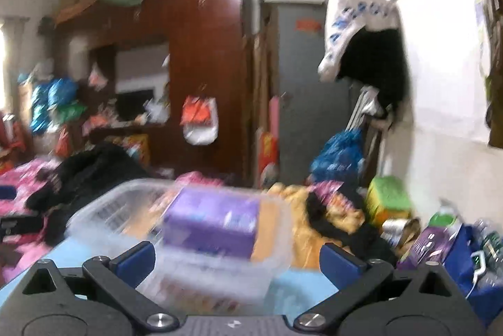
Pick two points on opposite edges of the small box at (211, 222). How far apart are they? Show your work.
Real size ≈ 11.4 cm
Edges: (163, 214), (256, 230)
Apparent size = √((256 − 163)² + (230 − 214)²) = 94 px
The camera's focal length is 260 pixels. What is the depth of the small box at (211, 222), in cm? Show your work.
Distance = focal length × real size ÷ apparent size = 260 × 11.4 ÷ 94 = 31.5 cm
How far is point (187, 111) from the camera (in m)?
2.409
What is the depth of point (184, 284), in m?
0.272
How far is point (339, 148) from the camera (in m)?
1.597
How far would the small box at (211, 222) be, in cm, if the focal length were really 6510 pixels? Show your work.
Distance = focal length × real size ÷ apparent size = 6510 × 11.4 ÷ 94 = 789.5 cm
